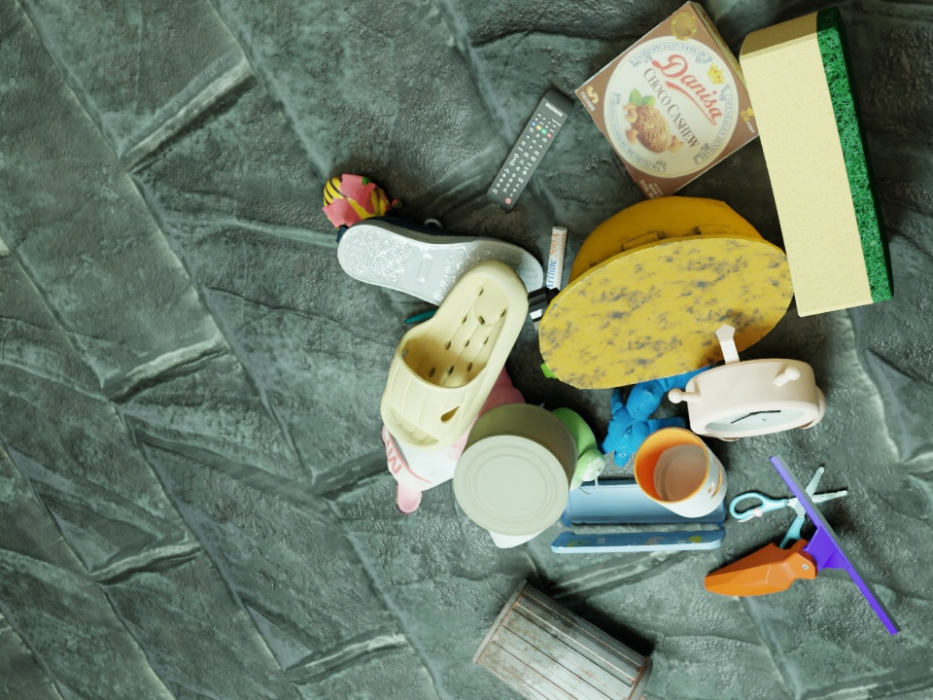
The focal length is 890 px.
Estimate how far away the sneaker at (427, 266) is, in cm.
101.4
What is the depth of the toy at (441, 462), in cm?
107.9
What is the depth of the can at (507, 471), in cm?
97.0
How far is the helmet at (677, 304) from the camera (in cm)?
90.4
